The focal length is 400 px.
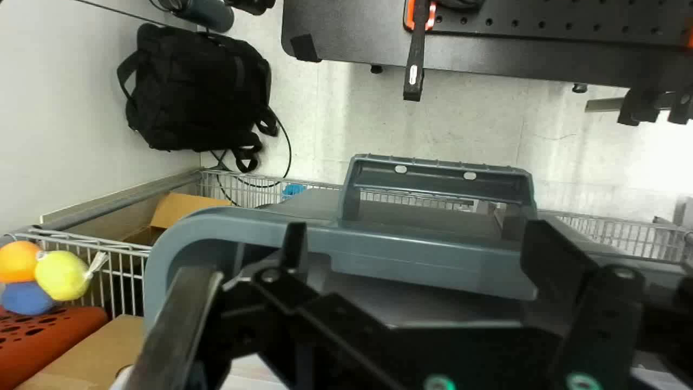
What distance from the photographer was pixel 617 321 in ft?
0.27

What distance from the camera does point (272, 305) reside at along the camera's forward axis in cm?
9.7

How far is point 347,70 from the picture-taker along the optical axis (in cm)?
118.4

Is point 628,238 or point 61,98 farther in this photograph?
point 628,238

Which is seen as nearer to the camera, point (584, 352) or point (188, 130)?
point (584, 352)

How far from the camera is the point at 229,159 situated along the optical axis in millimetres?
1332

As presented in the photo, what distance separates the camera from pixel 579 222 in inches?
44.34

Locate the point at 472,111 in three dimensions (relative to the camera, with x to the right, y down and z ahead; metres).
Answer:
(0.364, -0.238, 1.139)

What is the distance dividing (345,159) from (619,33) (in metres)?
0.90

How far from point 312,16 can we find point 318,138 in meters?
0.80

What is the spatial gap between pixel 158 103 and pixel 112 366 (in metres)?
0.60

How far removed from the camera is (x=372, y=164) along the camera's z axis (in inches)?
12.75

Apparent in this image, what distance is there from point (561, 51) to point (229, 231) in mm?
374

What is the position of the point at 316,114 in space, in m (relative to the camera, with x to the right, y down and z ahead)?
(-0.088, -0.252, 1.235)

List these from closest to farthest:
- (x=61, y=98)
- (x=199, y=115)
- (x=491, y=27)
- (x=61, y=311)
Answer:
(x=491, y=27), (x=61, y=311), (x=61, y=98), (x=199, y=115)

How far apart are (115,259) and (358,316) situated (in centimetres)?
70.3

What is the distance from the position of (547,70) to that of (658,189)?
93.1cm

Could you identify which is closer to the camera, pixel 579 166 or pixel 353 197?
pixel 353 197

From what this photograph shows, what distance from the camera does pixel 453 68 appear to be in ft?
1.43

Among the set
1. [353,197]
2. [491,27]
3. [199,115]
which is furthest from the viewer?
[199,115]

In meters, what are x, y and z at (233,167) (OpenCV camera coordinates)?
(-0.378, -0.092, 1.338)

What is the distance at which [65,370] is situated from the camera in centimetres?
52.6

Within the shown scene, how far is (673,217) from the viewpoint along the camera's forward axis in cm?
108.6
